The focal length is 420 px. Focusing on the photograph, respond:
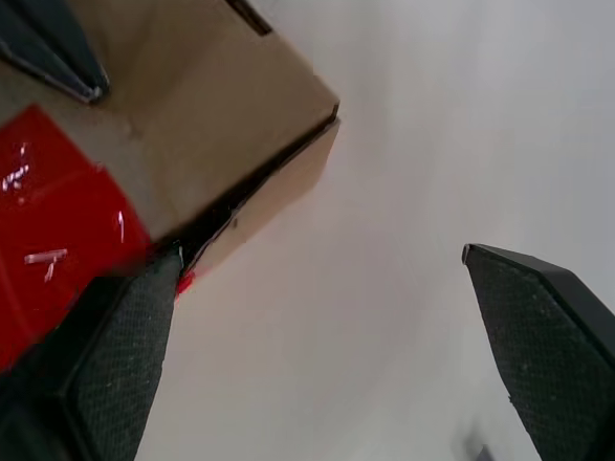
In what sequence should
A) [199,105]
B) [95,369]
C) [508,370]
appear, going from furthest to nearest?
[199,105], [508,370], [95,369]

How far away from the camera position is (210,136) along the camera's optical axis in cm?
11.0

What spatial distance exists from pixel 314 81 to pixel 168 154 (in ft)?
0.148

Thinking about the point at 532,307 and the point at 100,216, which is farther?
the point at 100,216

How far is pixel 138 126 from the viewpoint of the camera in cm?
10.9

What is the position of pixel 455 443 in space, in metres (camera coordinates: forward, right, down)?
(0.134, 0.048, 0.069)

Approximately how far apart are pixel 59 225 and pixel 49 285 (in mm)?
15

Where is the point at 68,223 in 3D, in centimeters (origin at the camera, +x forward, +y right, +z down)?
(10.1, -5.9, -0.2)

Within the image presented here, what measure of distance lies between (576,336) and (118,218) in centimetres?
9.9

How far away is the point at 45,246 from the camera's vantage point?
9.8cm

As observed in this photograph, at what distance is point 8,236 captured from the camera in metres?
0.097

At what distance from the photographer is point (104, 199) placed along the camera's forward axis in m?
0.104

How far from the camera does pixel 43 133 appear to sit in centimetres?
10.4

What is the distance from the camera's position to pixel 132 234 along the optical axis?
0.103 metres

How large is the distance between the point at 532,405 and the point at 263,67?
10.3cm

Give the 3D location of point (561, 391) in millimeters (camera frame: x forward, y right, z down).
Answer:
(67, 41, 26)

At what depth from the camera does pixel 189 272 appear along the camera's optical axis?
0.115 metres

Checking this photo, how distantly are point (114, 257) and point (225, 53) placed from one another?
2.48 inches

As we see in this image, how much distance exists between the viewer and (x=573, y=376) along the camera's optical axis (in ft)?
0.211

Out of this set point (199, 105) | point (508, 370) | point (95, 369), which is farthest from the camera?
point (199, 105)

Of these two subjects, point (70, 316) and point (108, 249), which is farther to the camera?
point (108, 249)
